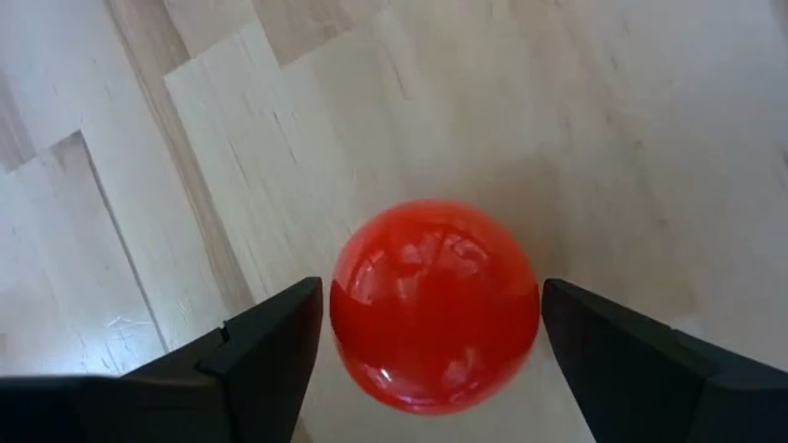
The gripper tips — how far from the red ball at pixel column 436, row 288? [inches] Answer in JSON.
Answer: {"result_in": 0.6}
